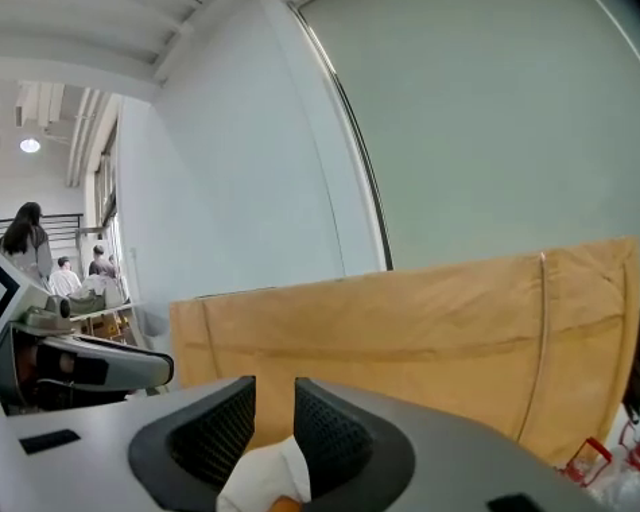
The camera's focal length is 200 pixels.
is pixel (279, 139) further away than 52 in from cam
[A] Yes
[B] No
[B]
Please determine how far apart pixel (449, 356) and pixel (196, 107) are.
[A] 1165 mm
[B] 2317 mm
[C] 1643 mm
[C]
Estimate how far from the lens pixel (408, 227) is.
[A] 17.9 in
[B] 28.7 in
[B]
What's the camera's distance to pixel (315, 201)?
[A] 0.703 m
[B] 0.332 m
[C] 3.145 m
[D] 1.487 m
[A]
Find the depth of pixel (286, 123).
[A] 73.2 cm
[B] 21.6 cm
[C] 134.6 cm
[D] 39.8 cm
[A]
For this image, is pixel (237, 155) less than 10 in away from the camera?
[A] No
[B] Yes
[A]
